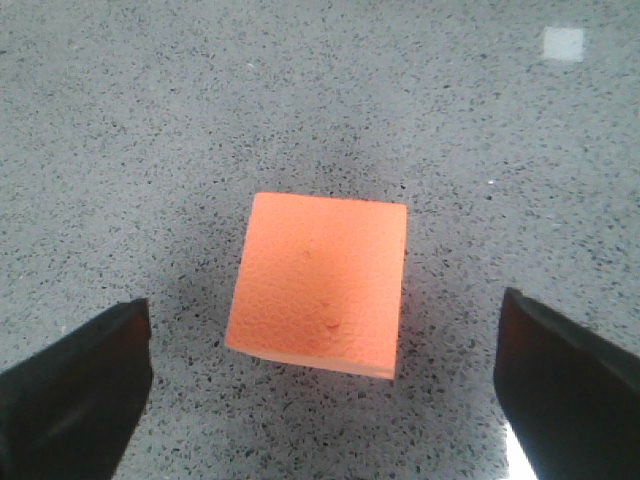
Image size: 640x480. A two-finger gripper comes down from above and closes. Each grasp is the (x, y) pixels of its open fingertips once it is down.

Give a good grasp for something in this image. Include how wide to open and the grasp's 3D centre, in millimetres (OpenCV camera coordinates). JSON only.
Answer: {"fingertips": [[234, 280], [430, 305]], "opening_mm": 83, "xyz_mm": [3, 31, 203]}

